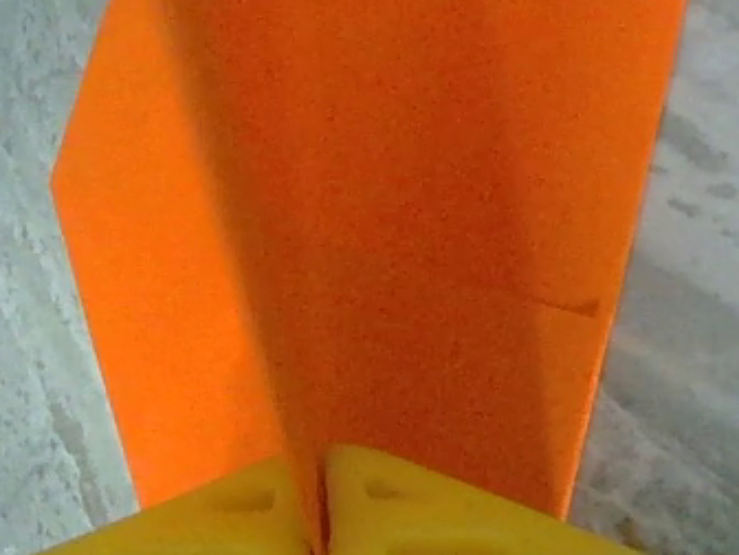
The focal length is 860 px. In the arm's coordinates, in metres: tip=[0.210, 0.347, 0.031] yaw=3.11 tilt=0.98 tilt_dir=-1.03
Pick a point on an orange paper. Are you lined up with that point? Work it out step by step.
Orange paper: at (421, 34)
Where the gripper would land if it went straight down: (389, 488)
Gap right in the image ≈ 0.010 m
Gap up in the image ≈ 0.056 m
Image right, in the arm's axes = (cos(yaw), sin(yaw)) = (cos(3.11), sin(3.11)) = (-1.000, 0.032)
Image up, in the arm's axes = (-sin(yaw), cos(yaw)) = (-0.032, -1.000)
Move = gap right × image right + gap up × image up = 0.010 × (-1.000, 0.032) + 0.056 × (-0.032, -1.000) = (-0.012, -0.056) m
New position = tip + move = (0.210, 0.347) + (-0.012, -0.056) = (0.198, 0.291) m
Distance to move = √((-0.012)² + (-0.056)²) = 0.057 m
Lined up (within 0.02 m)? 0.057 ≥ 0.02, so no
